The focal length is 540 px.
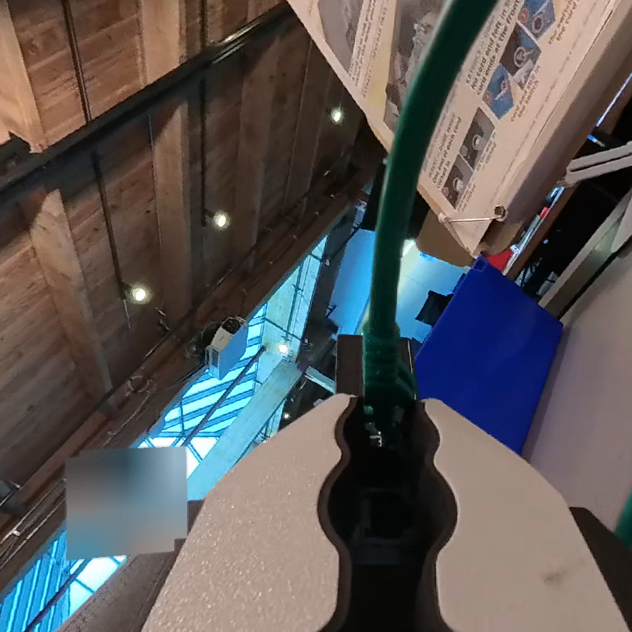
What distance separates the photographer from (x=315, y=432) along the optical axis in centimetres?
11.1

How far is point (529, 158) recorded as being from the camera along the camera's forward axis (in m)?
0.415

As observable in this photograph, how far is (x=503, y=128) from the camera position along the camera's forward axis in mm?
449

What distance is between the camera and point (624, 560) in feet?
0.231

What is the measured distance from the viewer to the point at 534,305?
19.36 inches

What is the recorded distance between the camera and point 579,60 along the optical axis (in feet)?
1.231

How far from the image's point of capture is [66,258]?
4.120m

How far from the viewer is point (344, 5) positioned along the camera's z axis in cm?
59.2
